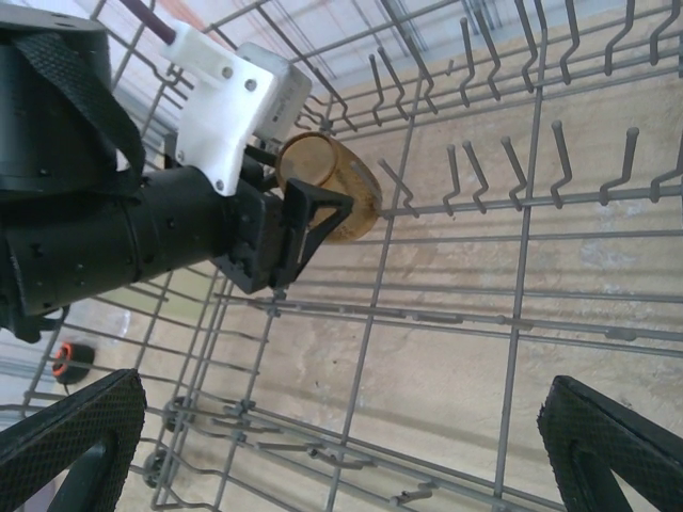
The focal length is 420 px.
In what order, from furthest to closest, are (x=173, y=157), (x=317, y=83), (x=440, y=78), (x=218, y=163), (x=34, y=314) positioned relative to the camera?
(x=317, y=83) > (x=440, y=78) > (x=173, y=157) > (x=218, y=163) > (x=34, y=314)

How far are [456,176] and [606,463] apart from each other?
308mm

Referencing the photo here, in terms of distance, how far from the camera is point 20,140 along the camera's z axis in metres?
0.15

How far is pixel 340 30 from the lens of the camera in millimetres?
512

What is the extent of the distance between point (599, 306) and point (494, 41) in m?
0.31

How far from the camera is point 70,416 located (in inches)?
2.81

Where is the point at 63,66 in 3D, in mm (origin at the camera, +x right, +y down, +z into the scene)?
(-95, -64, 143)

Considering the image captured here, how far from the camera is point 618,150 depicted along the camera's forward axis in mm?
306

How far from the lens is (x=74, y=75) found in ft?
0.48

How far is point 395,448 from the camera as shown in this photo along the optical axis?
31.2 centimetres

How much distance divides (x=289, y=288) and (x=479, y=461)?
0.24m

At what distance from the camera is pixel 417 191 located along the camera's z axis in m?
0.40

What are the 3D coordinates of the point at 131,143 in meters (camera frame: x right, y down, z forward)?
(-0.087, -0.046, 0.175)

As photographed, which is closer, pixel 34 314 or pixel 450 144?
pixel 34 314

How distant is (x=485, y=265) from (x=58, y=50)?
0.29 meters

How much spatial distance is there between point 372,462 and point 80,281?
21.5 cm

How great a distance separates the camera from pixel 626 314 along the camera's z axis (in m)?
0.26

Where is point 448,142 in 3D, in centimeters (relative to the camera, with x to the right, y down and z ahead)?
(10.5, -10.6, 40.1)

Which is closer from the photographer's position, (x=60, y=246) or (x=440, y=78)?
(x=60, y=246)

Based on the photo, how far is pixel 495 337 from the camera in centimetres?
30.2

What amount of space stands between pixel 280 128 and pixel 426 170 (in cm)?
21.2

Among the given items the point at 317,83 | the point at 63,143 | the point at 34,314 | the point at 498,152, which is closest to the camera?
the point at 63,143

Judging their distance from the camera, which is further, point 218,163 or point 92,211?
point 218,163
